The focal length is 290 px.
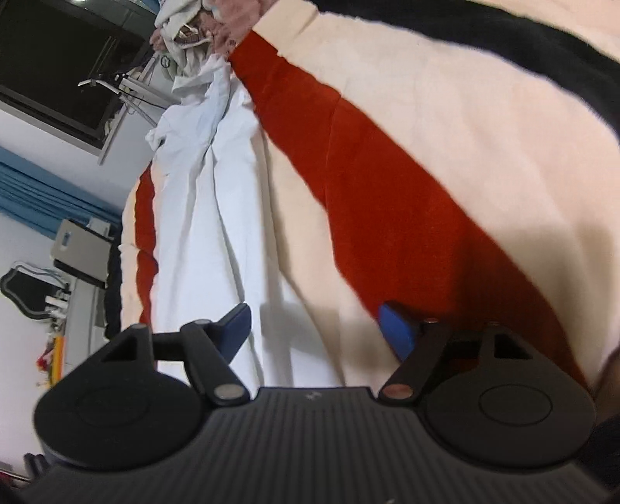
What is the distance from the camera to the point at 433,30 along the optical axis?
196 mm

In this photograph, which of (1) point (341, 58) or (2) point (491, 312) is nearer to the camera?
(2) point (491, 312)

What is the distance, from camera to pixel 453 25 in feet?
0.588

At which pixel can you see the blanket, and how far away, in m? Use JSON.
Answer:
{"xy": [426, 163], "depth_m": 0.165}

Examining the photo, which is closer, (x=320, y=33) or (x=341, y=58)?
(x=341, y=58)

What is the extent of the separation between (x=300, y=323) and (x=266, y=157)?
0.178m

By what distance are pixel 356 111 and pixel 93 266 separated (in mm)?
1472

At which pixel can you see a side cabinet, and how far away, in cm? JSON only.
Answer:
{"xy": [81, 316], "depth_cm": 102.4}

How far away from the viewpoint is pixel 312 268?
205 millimetres

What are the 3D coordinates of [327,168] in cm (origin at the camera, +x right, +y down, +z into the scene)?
(1.0, -5.7, 22.6)

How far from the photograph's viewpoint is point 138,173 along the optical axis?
63.64 inches

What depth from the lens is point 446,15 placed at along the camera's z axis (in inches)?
7.38

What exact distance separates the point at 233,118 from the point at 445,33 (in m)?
0.286

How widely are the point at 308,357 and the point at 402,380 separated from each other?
4.89 inches

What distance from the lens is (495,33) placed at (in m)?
0.150

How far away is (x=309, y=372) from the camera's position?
0.564 feet

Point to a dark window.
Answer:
[58, 58]

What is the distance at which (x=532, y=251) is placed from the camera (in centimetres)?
10.9

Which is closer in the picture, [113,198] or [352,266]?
[352,266]

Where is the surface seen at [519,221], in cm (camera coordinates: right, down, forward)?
(10.2, -0.9, 11.7)
